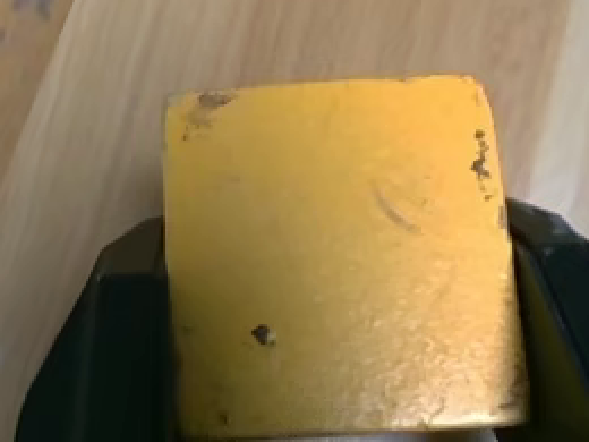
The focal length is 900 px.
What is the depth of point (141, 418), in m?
0.083
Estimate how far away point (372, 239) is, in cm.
10.0
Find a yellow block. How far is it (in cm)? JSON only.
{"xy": [343, 286], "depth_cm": 10.0}
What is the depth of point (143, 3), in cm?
15.2
